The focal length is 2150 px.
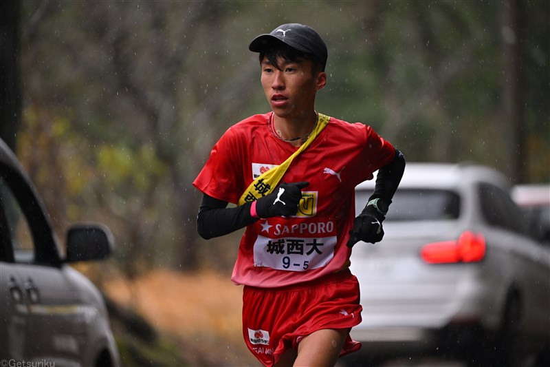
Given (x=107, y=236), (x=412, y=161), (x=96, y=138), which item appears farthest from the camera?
(x=412, y=161)

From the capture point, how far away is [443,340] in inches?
827

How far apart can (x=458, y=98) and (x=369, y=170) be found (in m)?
48.7

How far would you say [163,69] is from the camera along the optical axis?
40.1 metres

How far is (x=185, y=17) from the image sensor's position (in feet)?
134

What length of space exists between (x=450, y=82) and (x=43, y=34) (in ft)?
71.4

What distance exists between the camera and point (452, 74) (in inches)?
2247

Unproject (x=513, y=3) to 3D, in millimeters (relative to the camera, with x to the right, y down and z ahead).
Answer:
(4699, -3543, 42281)

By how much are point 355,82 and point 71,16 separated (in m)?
18.9

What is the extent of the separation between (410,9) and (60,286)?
43.6 m

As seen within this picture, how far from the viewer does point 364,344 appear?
2078 cm

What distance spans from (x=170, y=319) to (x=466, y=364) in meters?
15.1

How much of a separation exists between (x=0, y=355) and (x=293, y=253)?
1460 mm

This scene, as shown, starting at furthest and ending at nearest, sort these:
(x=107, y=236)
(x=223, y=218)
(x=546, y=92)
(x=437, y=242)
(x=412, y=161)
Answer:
(x=412, y=161), (x=546, y=92), (x=437, y=242), (x=107, y=236), (x=223, y=218)

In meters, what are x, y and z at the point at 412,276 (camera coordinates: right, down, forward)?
(1.35, 0.91, 21.00)

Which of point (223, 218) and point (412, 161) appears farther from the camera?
point (412, 161)

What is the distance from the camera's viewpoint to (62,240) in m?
36.4

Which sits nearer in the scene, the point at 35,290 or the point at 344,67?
the point at 35,290

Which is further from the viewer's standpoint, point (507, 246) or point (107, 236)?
point (507, 246)

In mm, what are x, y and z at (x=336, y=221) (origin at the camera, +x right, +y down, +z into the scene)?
(271, 166, 9461)

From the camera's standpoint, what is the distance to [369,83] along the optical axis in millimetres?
56937

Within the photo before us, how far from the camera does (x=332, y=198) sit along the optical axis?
9320mm

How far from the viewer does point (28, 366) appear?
30.2ft
